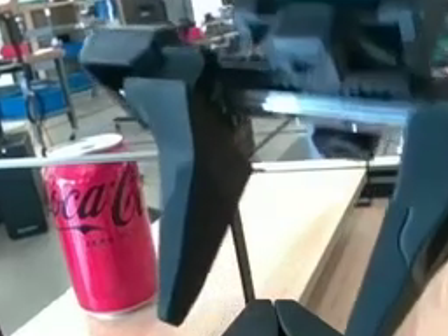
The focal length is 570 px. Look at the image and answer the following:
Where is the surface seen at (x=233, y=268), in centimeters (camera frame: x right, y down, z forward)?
(0.8, 8.2, 45.6)

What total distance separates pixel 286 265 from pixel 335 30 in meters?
0.303

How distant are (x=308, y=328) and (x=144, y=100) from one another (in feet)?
0.399

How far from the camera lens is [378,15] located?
168mm

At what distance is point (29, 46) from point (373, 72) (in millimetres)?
4882

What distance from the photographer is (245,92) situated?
0.650 feet

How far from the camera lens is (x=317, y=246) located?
47.7 cm

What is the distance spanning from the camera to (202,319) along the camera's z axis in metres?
0.383

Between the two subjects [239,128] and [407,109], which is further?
[239,128]

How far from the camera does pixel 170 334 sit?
0.368m

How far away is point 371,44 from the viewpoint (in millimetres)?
175

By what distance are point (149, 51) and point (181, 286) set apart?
3.15 inches

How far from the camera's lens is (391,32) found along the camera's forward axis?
0.170 m

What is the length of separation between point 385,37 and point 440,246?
0.207ft

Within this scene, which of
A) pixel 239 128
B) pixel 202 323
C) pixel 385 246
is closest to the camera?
pixel 385 246

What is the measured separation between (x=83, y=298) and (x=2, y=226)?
358.8 cm

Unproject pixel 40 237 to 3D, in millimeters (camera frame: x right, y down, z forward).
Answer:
(-1106, 422, 3405)

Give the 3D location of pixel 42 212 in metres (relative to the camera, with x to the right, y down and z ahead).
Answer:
(-1.110, 0.278, 3.465)

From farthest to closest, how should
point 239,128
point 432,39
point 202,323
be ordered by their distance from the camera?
point 202,323, point 239,128, point 432,39

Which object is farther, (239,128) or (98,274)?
(98,274)

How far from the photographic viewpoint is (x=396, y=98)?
17.3 cm

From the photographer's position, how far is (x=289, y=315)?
0.095m
